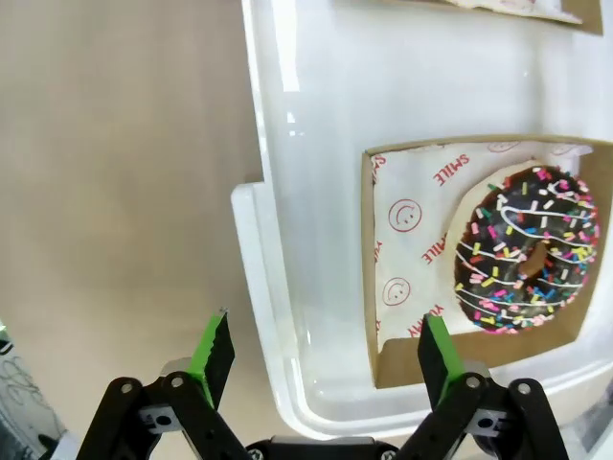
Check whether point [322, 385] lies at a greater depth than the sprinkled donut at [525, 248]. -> yes
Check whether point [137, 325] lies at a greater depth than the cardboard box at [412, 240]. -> yes
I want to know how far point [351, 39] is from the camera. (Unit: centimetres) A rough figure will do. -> approx. 14 cm
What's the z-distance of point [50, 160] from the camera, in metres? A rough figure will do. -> approx. 0.17 m
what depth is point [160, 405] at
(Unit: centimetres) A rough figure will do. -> approx. 9 cm
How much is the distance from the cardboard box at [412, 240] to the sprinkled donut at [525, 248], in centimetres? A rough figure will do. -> approx. 6 cm
